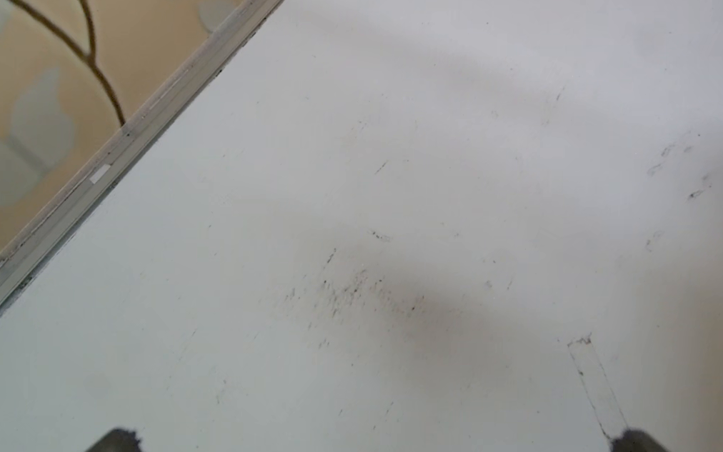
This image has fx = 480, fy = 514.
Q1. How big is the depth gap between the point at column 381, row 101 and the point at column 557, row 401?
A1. 89 millimetres.

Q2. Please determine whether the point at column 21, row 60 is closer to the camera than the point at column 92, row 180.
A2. Yes.

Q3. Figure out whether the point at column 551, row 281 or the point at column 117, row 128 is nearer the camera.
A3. The point at column 551, row 281.

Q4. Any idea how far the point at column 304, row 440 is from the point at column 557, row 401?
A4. 122 millimetres.

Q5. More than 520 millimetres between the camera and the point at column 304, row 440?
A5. No.

